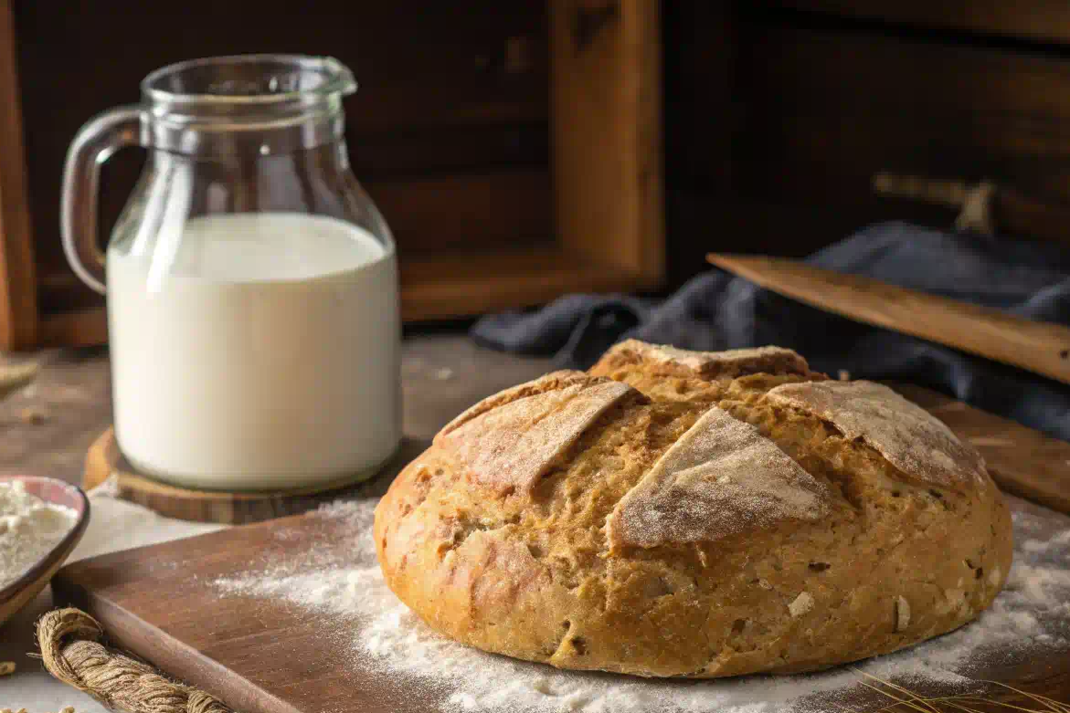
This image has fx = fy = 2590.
> What's the camera depth reading for the round loaf of bread at (694, 520) (metres)? No need to be exact. Just the number.
0.87
> Between the glass milk jug at (244, 277) and the round loaf of bread at (694, 520), how far is it (metres)? No need to be exact. Just the number.
0.25
> How wide is the glass milk jug, so I know how far to open the claw (metres)? No need to be exact. Just the number.
0.12
> How long is it, the glass milk jug (metres)? No need to be exact. Just the number.
0.18
> What's the real length of the round loaf of bread at (694, 520), longest dimension (metres)? No need to be exact. Just the number.
0.22
